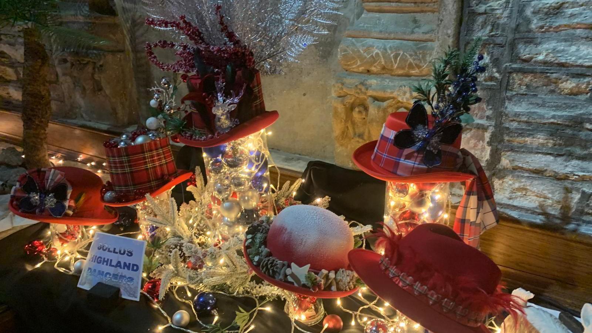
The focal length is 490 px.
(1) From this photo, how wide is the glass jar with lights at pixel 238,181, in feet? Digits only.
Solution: 0.6
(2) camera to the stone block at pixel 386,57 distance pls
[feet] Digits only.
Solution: 5.4
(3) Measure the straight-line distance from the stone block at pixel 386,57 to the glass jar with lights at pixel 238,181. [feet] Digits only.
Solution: 2.1
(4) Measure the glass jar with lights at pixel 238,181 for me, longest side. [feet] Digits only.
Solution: 1.0
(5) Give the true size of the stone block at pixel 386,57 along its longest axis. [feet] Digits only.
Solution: 1.0
